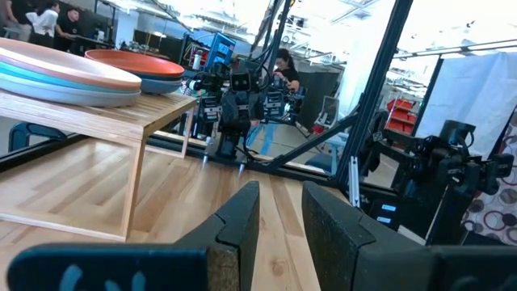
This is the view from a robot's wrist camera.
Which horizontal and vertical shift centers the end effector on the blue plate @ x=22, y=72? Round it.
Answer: 27 cm to the left and 4 cm up
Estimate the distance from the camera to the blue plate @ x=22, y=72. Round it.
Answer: 29 cm
